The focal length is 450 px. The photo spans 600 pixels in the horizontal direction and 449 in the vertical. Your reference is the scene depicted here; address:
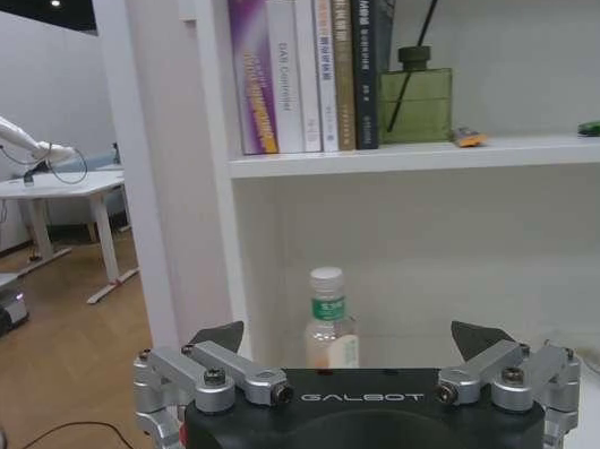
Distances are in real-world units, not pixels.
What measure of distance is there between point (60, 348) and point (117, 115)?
207.6cm

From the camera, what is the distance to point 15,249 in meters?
4.081

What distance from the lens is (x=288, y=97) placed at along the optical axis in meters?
0.515

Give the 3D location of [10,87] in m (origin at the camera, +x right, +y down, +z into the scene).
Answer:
(-2.436, -1.156, 3.895)

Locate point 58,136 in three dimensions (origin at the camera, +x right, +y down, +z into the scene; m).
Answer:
(-2.249, -0.823, 4.281)

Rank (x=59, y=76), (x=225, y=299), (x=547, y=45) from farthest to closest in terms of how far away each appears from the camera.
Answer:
(x=59, y=76) → (x=225, y=299) → (x=547, y=45)

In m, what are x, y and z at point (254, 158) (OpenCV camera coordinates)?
(-0.050, -0.073, 0.500)

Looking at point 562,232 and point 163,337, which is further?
point 163,337

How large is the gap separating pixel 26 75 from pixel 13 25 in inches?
16.11

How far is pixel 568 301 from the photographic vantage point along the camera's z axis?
0.712 metres

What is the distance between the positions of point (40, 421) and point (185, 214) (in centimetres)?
157.6

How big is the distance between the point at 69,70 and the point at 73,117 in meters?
0.457

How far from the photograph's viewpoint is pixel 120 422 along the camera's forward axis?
177.2 centimetres

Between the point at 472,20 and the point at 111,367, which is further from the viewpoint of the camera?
the point at 111,367

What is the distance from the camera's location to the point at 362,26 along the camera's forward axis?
18.89 inches

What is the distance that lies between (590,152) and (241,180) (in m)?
0.374

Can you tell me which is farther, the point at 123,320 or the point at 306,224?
the point at 123,320

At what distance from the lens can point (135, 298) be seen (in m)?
2.922

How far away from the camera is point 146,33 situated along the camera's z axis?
70.3cm

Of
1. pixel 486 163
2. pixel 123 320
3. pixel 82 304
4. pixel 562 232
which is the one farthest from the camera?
pixel 82 304

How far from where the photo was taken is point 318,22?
0.486m

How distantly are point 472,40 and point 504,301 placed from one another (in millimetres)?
419

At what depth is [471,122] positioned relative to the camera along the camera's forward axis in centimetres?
66.3
